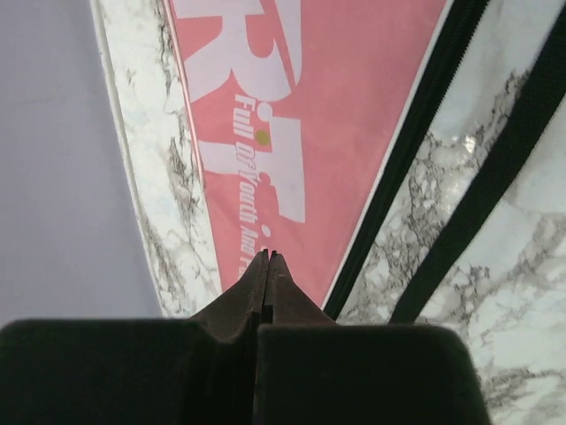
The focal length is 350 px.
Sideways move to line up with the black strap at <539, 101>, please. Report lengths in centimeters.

13.1 to the right

